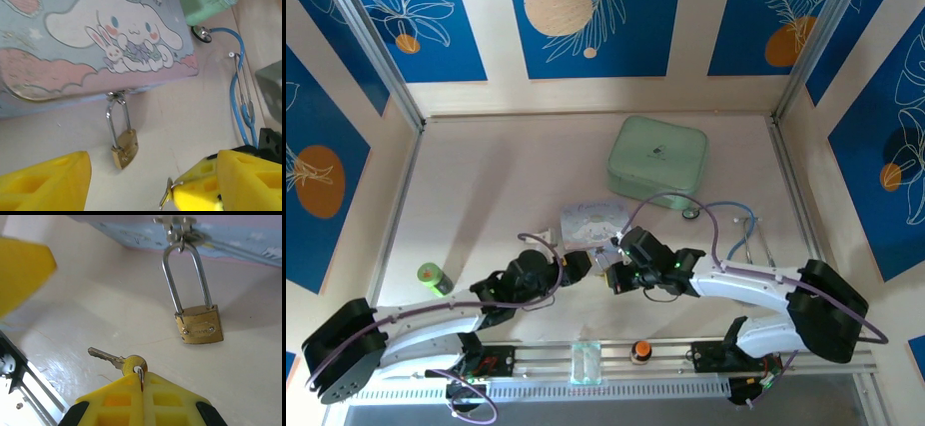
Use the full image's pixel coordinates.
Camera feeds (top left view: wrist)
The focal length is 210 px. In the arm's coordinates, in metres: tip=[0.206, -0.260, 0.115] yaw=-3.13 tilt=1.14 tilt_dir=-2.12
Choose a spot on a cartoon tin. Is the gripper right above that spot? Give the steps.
Cartoon tin: at (86, 26)
Spot straight below the gripper: (113, 164)
Error right in the image ≈ -0.028 m
Error up in the image ≈ 0.075 m
Image right, in the arm's axes = (cos(yaw), sin(yaw)) = (cos(-3.13), sin(-3.13)) = (-1.000, -0.012)
Image up, in the arm's axes = (-sin(yaw), cos(yaw)) = (0.012, -1.000)
Move = error right * image right + error up * image up = -0.028 * (-1.000, -0.012) + 0.075 * (0.012, -1.000) = (0.029, -0.075) m
Goal = tip + move = (0.206, -0.260) + (0.029, -0.075) = (0.235, -0.335) m
Distance to move = sqrt(0.029^2 + (-0.075)^2) = 0.080 m
Lined up (within 0.02 m)? 0.080 >= 0.02, so no
